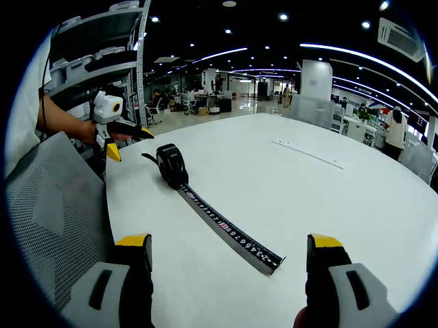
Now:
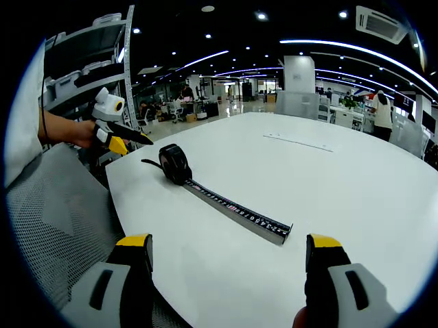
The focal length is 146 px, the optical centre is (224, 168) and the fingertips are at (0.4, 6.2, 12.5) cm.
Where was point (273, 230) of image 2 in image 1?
[263, 259]
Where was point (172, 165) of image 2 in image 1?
[167, 167]
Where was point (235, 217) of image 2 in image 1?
[225, 236]
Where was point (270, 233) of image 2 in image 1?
[260, 262]
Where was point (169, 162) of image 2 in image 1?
[165, 164]
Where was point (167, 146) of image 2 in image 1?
[164, 146]
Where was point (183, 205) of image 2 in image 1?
[175, 212]
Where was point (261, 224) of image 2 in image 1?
[252, 251]
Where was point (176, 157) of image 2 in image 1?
[172, 159]
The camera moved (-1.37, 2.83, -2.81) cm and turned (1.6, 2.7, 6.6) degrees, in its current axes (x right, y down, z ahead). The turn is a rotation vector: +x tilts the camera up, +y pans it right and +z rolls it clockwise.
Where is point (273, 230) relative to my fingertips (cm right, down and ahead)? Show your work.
In image 1: (263, 259)
Lens distortion: too large to triangulate
Depth by eye ≈ 18.5 cm
Right of the camera ≈ 6.9 cm
Down from the camera ≈ 8.8 cm
From the fingertips = (right, down, depth) − fingertips = (6.9, 8.8, 18.5) − (0.4, 6.2, 12.5) = (6.5, 2.6, 6.0) cm
Between the fingers? no
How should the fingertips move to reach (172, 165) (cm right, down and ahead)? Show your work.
In image 1: (167, 167)
Lens distortion: too large to triangulate
Depth by eye ≈ 31.1 cm
Right of the camera ≈ -11.6 cm
Down from the camera ≈ -0.6 cm
From the fingertips = (right, down, depth) − fingertips = (-11.6, -0.6, 31.1) − (0.4, 6.2, 12.5) = (-12.0, -6.8, 18.6) cm
Between the fingers? no
